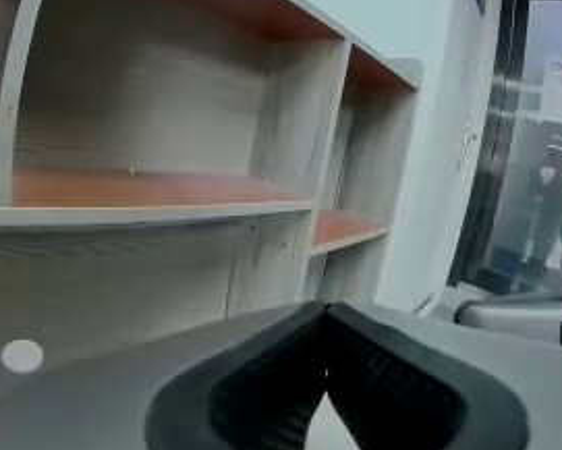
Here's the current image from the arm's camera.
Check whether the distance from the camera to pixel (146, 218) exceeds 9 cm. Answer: yes
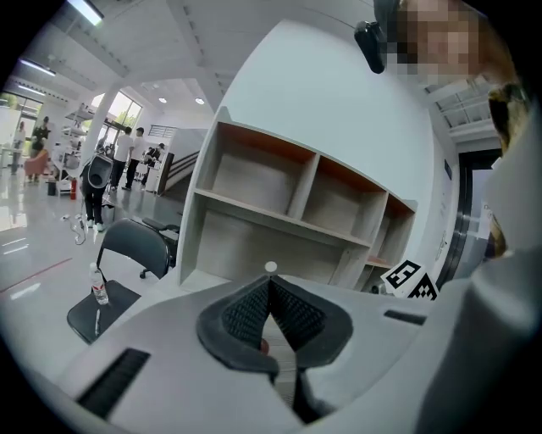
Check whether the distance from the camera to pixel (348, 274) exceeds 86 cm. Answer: no
